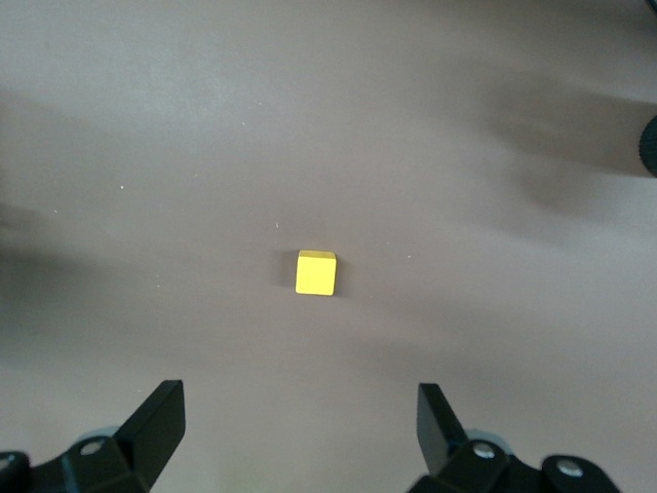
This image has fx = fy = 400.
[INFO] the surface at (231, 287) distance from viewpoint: 58 centimetres
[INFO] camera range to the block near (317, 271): 52 centimetres
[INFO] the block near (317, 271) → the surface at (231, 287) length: 14 centimetres
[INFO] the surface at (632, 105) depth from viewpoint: 53 centimetres
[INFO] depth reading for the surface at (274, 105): 53 centimetres
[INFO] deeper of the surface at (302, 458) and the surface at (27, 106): the surface at (302, 458)
